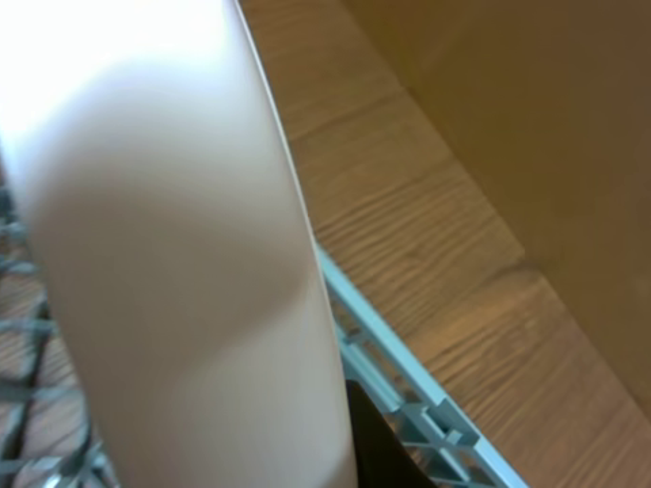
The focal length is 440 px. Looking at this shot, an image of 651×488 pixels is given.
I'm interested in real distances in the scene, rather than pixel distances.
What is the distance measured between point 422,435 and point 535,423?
156 millimetres

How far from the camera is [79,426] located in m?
0.256

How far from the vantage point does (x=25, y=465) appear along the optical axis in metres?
0.239

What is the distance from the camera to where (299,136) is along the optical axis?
1.286 feet

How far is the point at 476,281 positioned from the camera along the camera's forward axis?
40.4 cm

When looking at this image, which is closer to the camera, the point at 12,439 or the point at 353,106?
the point at 12,439

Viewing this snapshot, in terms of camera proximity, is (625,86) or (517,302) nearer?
(625,86)

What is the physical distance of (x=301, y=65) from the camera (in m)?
0.421

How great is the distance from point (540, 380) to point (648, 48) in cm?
26.7

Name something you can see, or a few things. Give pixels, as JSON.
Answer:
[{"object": "white plate", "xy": [158, 232]}]

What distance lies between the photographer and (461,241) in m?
0.413

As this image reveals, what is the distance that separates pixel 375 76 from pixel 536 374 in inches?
12.58

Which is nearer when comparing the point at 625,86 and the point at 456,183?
the point at 625,86

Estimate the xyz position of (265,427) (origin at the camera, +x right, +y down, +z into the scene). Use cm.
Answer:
(-0.9, 2.6, 6.1)

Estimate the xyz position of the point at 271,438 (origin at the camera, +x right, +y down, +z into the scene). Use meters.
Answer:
(-0.008, 0.027, 0.062)

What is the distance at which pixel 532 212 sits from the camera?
0.412 metres

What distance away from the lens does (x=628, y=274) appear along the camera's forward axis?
371 millimetres

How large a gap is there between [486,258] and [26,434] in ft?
1.242
